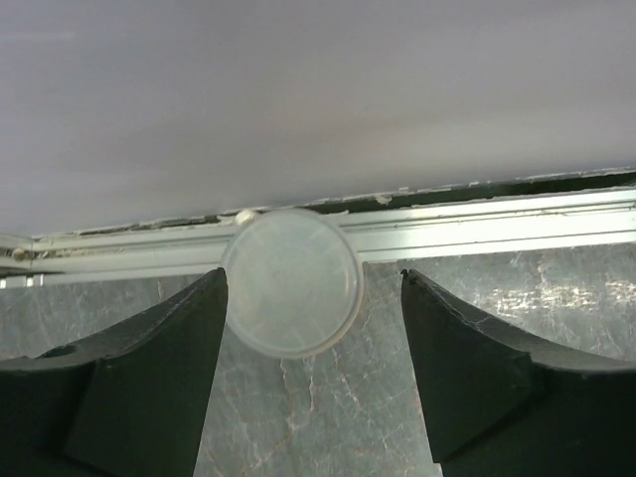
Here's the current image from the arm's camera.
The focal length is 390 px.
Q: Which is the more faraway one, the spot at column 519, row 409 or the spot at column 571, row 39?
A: The spot at column 571, row 39.
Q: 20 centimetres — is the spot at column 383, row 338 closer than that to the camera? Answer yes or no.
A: No.
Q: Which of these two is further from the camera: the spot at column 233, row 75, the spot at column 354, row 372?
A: The spot at column 354, row 372.
